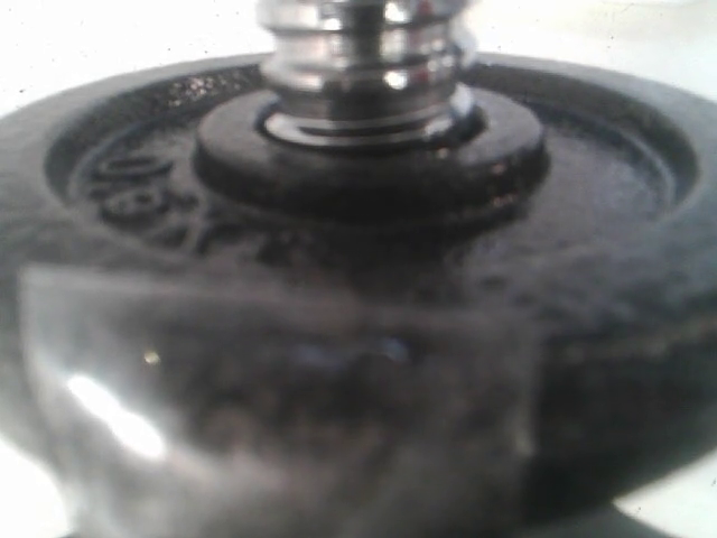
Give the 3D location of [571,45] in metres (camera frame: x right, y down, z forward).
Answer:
(0.093, -0.086, 0.240)

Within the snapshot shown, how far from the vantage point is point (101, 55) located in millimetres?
265

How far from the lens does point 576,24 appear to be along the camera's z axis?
0.242 metres

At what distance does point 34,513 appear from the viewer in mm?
225

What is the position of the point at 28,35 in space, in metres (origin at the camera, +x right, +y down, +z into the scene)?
(-0.160, -0.102, 0.272)

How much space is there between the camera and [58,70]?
0.266 metres

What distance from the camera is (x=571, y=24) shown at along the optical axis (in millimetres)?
242

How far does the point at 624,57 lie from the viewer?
0.237m

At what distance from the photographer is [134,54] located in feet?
0.865

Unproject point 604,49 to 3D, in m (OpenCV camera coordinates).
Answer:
(0.106, -0.083, 0.238)

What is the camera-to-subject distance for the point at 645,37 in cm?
23.6

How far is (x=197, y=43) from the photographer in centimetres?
26.1
